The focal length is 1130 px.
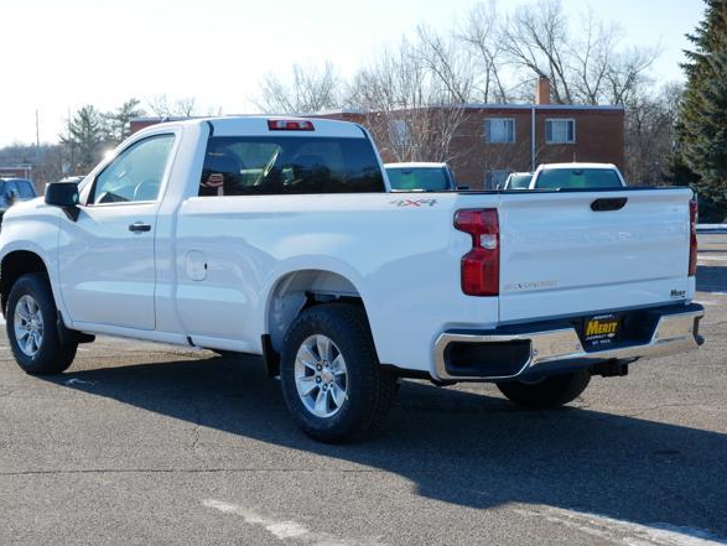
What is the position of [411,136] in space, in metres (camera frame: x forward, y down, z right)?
(45.86, -5.51, 1.95)

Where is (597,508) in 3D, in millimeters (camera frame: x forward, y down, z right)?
(5609, 1162, 1155)

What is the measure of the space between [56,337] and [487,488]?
4670mm

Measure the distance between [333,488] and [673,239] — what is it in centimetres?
270

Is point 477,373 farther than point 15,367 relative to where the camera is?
No

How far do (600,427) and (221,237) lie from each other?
9.23 feet

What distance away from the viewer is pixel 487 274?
6.10 metres

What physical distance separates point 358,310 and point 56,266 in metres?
3.31

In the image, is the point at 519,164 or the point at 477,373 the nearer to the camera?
the point at 477,373

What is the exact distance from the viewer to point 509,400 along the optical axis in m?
8.37

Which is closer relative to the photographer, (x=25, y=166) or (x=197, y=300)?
(x=197, y=300)

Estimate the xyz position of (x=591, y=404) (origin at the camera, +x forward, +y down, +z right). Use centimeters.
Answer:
(829, 96, 166)

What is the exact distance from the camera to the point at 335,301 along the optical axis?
288 inches

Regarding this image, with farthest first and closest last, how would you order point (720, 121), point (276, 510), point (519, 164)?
point (519, 164)
point (720, 121)
point (276, 510)

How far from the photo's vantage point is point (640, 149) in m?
73.9

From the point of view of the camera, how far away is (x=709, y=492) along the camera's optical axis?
19.3 feet

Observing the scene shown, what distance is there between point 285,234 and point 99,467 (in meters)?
1.82

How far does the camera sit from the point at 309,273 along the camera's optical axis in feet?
23.7

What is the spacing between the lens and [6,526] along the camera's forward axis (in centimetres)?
537

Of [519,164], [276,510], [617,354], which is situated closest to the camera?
[276,510]

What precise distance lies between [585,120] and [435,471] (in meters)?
51.8

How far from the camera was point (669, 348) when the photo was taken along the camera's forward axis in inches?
275

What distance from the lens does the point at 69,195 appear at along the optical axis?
8943mm
